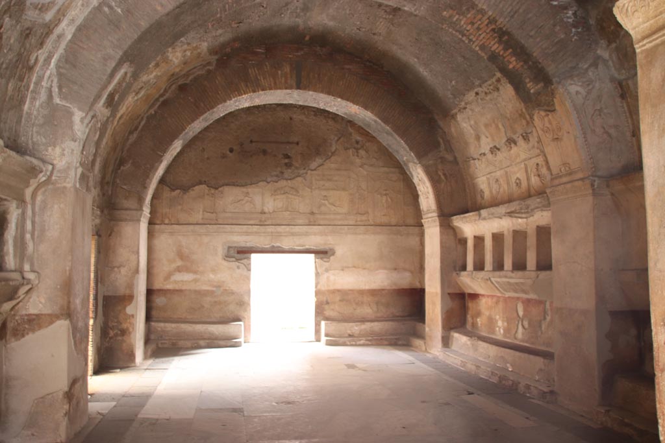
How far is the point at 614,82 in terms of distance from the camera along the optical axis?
512cm

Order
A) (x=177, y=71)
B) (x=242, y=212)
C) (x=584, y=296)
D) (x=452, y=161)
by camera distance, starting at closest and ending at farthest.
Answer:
(x=584, y=296)
(x=177, y=71)
(x=452, y=161)
(x=242, y=212)

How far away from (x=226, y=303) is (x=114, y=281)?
8.49 ft

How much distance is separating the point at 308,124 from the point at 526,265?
5.05 metres

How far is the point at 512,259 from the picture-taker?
7020 mm

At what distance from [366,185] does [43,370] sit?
7008 mm

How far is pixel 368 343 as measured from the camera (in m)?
9.76

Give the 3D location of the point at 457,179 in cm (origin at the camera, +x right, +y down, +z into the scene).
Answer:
(196, -66, 840)

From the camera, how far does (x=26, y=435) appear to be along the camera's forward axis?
4199 mm

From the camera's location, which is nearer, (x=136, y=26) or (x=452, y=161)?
(x=136, y=26)

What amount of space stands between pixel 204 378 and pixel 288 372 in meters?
1.12

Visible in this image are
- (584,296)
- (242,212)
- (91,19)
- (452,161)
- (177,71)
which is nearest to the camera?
(91,19)

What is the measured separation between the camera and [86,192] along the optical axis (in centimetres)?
497

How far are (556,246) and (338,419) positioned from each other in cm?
292

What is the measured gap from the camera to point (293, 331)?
42.4 ft

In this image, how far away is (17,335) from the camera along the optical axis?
4273 mm

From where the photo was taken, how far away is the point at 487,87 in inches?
265

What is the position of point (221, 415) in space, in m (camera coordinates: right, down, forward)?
(-1.09, 1.91, 5.29)

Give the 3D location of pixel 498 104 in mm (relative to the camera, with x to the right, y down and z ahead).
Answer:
(2081, -1466, 6734)

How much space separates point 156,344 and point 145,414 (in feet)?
13.2

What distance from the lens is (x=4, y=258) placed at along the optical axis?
13.4ft

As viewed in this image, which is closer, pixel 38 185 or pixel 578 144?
pixel 38 185

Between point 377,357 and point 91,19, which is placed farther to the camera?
point 377,357
